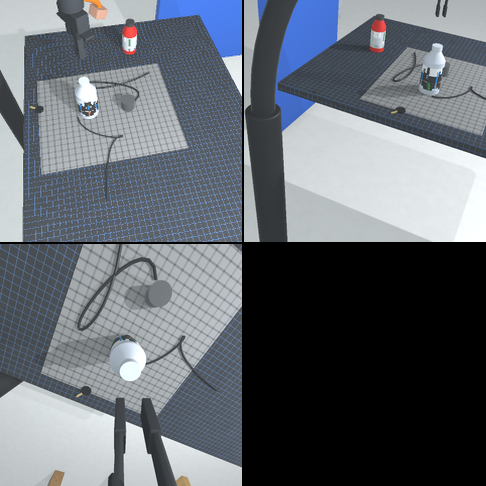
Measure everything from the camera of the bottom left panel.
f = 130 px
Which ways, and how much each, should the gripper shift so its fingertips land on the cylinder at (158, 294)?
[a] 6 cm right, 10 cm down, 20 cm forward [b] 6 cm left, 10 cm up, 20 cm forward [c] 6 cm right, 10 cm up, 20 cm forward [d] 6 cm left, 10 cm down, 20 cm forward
c
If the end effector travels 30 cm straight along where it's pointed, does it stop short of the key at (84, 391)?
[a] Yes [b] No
b
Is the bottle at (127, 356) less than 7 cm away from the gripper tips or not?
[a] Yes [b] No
b
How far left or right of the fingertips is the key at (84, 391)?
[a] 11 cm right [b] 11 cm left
b
